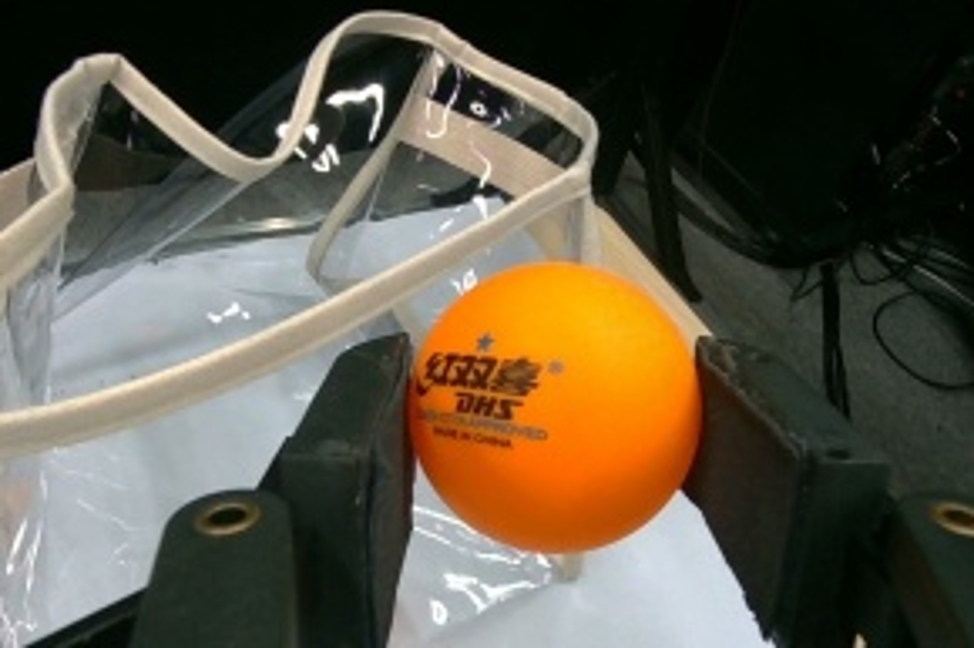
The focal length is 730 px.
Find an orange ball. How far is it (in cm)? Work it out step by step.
Location: (555, 394)
Opposite edges: (411, 407), (700, 407)
Size in the image = 700 - 411 = 289 px
Actual size ≈ 3.6 cm
Distance = focal length × actual size / size in the image = 730 × 3.6 / 289 = 9.1 cm
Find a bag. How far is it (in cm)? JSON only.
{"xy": [95, 327], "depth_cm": 40.4}
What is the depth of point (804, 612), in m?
0.074
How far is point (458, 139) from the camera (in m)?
0.371
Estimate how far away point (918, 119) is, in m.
1.568
